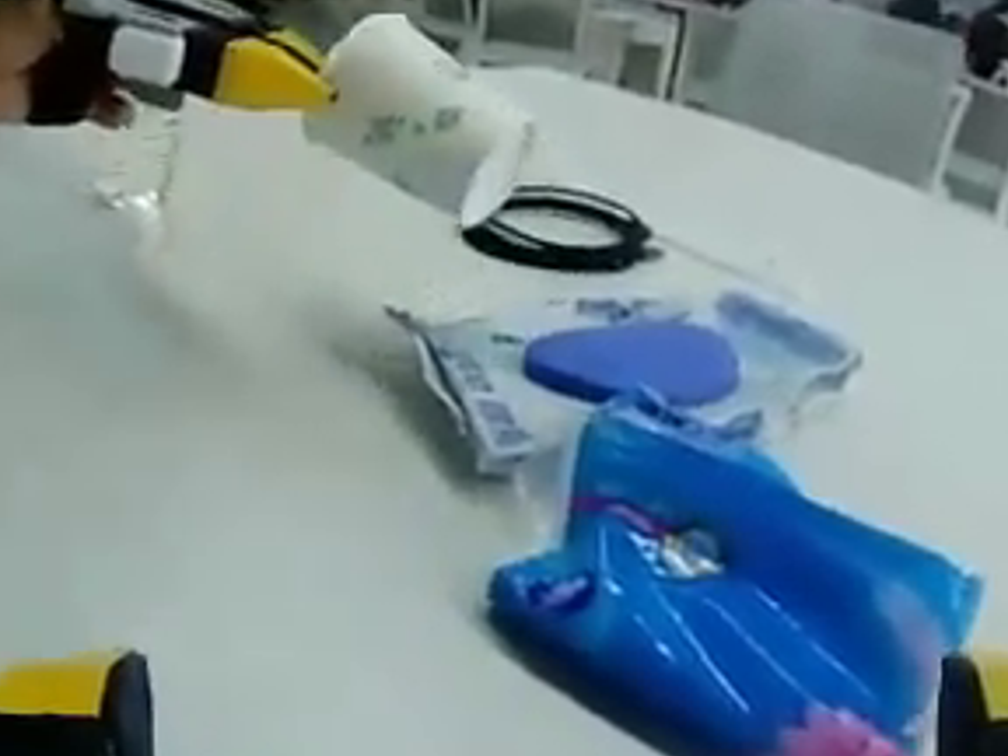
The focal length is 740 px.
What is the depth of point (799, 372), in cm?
34.7
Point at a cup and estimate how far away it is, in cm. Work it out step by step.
Location: (428, 127)
Edge pixels: (390, 180), (455, 64)
Span in pixels = √((455 − 390)² + (180 − 64)²) = 133 px
Actual span ≈ 5.5 cm
Distance = focal length × actual span ÷ span in pixels = 740 × 5.5 ÷ 133 = 30.6 cm
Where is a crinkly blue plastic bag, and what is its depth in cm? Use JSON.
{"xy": [768, 628], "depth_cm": 18.6}
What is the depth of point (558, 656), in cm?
20.0
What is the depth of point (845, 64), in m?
1.289
